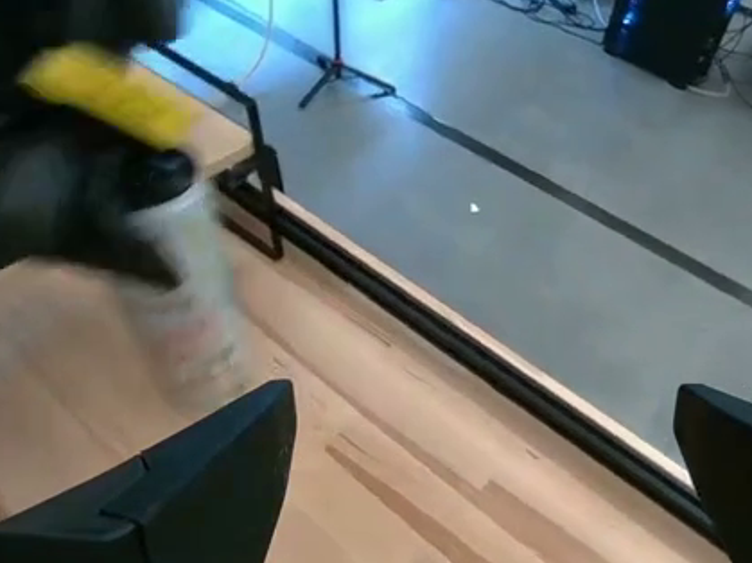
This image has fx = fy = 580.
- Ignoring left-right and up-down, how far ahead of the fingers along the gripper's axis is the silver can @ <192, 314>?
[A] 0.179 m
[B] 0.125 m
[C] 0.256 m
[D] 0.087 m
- [A]
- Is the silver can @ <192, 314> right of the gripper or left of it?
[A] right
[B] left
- [B]
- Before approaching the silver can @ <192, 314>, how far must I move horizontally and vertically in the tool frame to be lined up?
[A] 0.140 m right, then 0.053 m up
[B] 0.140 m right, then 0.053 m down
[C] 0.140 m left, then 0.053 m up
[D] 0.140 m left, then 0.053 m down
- [D]
